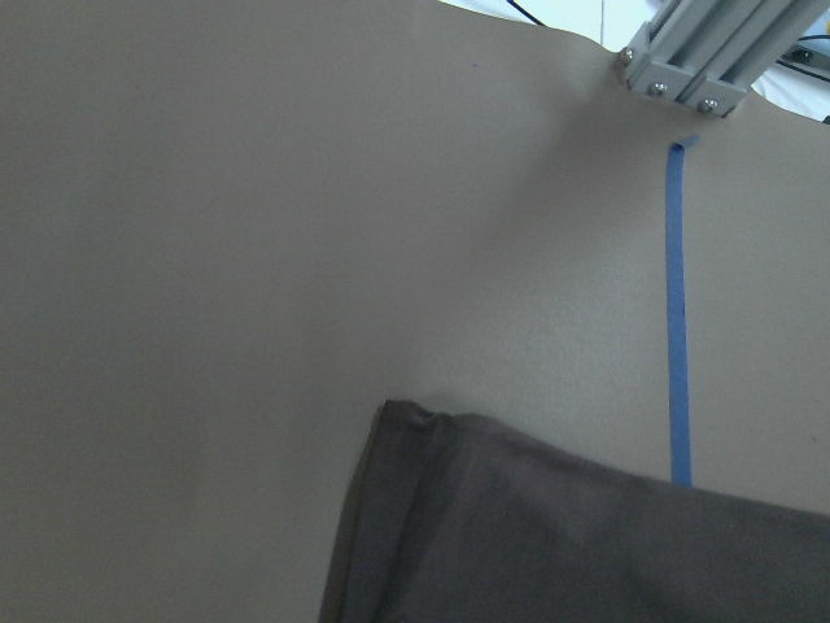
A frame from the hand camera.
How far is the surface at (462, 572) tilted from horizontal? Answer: Approximately 3 deg.
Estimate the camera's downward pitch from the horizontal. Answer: Approximately 64 deg.
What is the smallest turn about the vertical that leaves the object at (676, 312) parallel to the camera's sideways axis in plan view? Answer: Approximately 79 deg.
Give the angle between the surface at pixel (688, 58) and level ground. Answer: Approximately 86 deg.
